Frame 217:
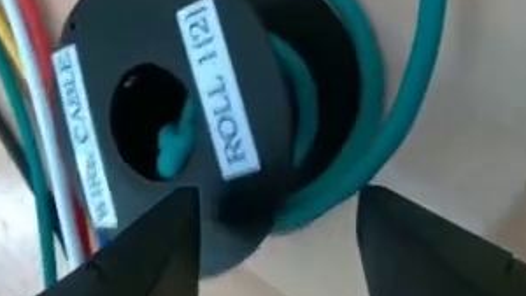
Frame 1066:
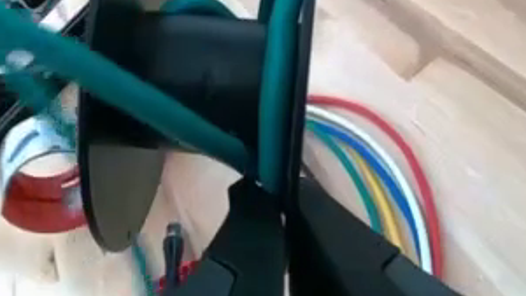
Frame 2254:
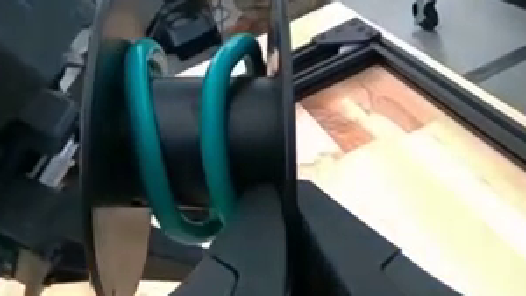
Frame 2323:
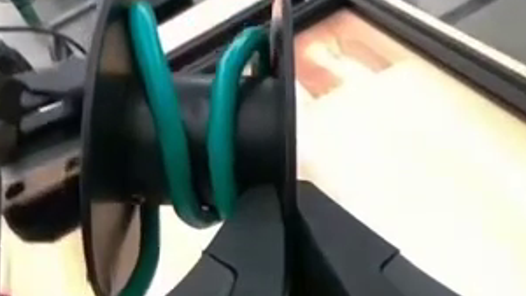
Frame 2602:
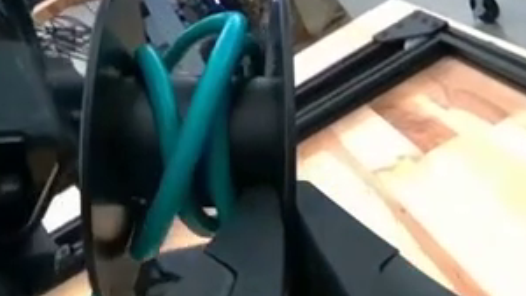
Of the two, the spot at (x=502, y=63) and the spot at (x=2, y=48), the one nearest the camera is the spot at (x=2, y=48).
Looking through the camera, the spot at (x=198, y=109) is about 10.6 cm away.
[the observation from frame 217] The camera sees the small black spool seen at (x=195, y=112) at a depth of 11.4 cm.
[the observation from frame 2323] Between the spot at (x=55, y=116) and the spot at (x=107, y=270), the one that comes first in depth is the spot at (x=107, y=270).
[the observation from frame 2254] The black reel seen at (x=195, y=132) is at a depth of 11.3 cm.
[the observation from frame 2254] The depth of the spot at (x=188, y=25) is 264.3 cm.
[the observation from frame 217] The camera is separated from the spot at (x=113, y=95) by 12.4 cm.
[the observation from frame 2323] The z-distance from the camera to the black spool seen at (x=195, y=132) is 10.9 cm.
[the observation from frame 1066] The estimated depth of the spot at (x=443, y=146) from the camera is 33.0 cm.
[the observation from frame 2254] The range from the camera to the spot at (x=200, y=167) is 11.3 cm.
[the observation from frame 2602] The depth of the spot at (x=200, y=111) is 10.6 cm.
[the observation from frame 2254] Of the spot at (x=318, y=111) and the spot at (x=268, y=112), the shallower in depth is the spot at (x=268, y=112).
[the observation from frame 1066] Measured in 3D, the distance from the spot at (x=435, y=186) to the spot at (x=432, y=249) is 3.8 cm.
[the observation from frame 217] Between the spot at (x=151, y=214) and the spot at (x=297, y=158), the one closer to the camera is the spot at (x=151, y=214).
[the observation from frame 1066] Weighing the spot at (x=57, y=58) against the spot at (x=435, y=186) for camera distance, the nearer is the spot at (x=57, y=58).
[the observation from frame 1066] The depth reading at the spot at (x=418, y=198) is 32.1 cm.
